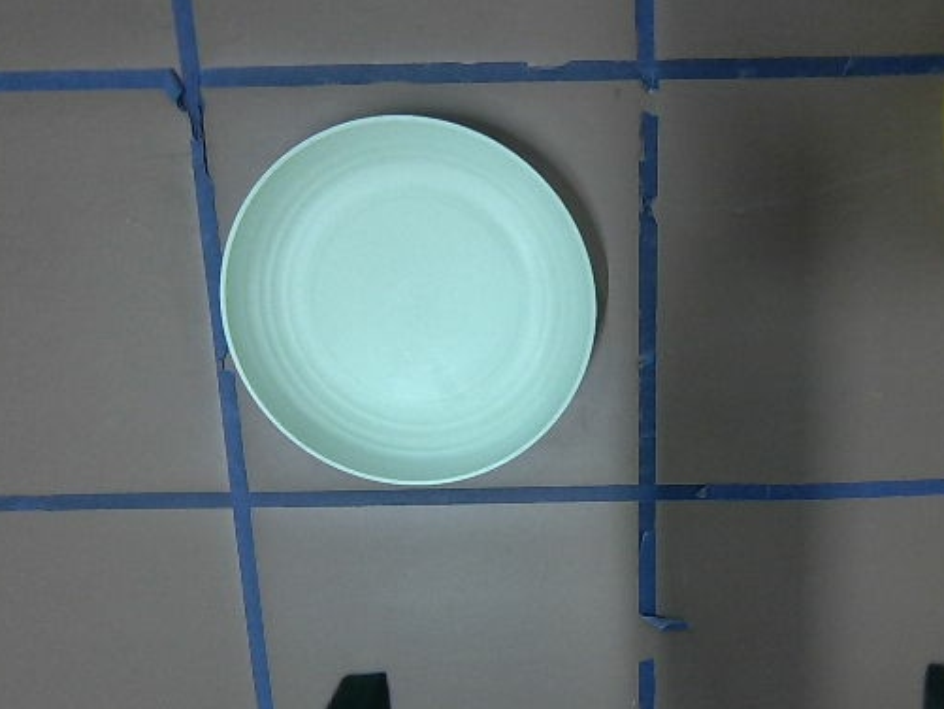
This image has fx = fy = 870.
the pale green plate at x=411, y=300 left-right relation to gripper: left
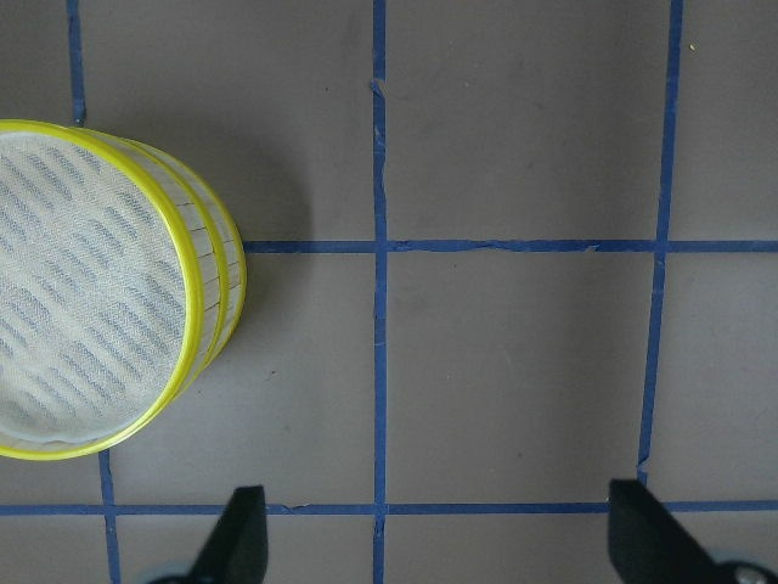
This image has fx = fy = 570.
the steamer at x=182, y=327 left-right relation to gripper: left
